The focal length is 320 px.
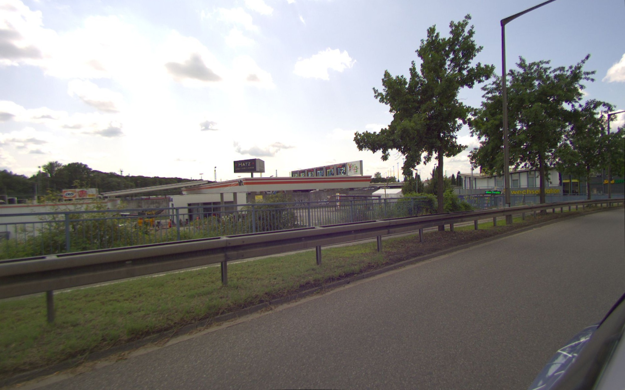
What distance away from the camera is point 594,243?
361 inches

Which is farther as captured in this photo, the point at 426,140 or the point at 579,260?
the point at 426,140

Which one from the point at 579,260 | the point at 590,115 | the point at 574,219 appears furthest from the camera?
the point at 590,115

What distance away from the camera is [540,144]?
56.6ft

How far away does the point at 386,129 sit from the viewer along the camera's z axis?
32.7 feet

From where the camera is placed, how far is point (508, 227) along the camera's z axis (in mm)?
11804

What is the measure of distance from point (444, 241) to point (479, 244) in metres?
1.25

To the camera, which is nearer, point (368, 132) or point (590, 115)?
point (368, 132)

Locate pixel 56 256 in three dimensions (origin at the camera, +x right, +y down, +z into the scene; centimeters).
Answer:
(-505, 126, 648)

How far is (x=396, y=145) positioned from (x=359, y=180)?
13.5 m

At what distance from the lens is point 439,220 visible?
8.82 meters

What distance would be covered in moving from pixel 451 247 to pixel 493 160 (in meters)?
15.4

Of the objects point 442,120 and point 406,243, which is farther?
point 442,120

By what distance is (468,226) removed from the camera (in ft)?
40.4

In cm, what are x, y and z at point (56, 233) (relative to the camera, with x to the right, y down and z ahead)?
(-509, 81, 654)

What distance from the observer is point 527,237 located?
10.4m

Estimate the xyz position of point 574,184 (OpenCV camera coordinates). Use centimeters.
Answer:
(4810, -127, 5850)

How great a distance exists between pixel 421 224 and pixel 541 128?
1373 cm

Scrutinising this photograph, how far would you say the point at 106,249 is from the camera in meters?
7.35

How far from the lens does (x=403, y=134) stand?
8.61 metres

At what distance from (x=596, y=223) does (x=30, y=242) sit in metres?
20.9

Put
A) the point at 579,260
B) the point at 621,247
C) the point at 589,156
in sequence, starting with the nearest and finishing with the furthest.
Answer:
the point at 579,260 < the point at 621,247 < the point at 589,156

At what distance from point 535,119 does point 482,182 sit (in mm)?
43725
